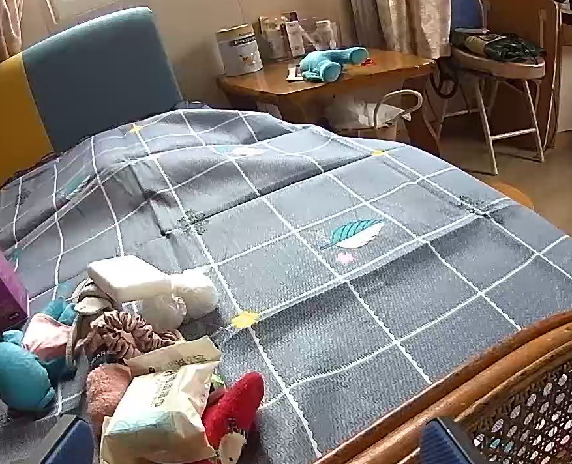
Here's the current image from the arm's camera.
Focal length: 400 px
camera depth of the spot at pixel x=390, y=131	111.0 cm
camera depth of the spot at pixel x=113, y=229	57.7 cm
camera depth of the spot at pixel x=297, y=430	26.2 cm
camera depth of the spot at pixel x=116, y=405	27.3 cm
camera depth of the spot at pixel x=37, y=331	36.1 cm
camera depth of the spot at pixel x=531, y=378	16.8 cm
